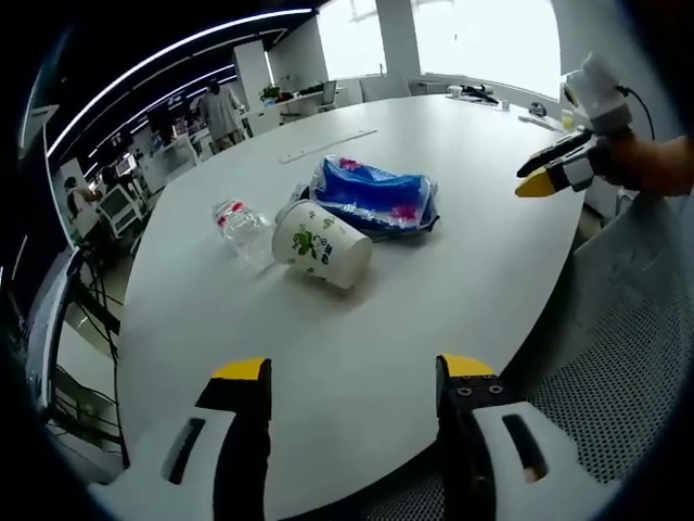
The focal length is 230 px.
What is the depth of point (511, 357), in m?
0.14
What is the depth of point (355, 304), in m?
0.21
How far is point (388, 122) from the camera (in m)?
0.67
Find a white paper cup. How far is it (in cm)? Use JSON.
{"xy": [315, 241], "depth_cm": 20.0}
